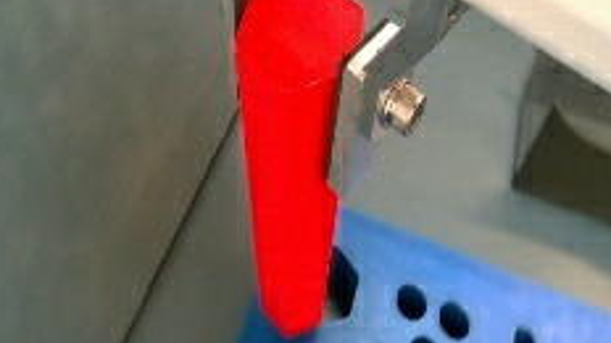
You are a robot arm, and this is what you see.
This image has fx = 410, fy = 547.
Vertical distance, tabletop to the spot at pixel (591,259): 0 mm
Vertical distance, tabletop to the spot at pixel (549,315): 50 mm
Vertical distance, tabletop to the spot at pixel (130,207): 39 mm
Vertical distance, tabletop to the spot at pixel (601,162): 49 mm
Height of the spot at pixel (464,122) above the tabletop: 0 mm
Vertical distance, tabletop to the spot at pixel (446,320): 35 mm
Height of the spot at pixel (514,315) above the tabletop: 50 mm
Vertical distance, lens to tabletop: 302 mm
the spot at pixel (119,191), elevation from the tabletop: 49 mm
